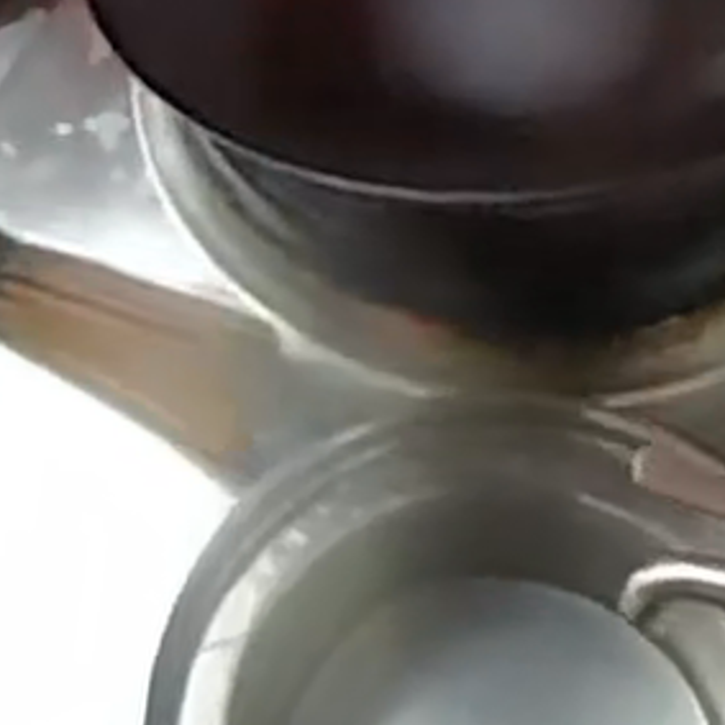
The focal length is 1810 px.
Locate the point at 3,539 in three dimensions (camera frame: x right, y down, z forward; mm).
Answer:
(-190, 93, 981)

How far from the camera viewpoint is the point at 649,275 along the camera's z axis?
0.899m

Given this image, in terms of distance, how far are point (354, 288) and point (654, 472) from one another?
14.46 inches

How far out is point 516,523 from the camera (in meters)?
0.786

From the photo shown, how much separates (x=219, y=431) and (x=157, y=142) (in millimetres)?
178

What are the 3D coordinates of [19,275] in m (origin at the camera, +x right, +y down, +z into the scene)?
(-0.177, -0.045, 0.937)

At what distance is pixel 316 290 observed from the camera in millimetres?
942

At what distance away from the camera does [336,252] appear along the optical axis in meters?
0.920

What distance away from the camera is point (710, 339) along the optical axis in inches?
35.82

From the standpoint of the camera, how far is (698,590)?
634 millimetres

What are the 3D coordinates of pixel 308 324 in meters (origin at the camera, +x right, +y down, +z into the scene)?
(-0.028, -0.020, 0.957)

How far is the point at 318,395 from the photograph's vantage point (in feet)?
3.052

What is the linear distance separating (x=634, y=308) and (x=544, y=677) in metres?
0.188

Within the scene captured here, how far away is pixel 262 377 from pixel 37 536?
0.505 feet

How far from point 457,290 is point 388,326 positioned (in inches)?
2.05

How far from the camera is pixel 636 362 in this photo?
90.8 centimetres

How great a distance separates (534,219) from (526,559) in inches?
7.10

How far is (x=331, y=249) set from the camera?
92.3 centimetres
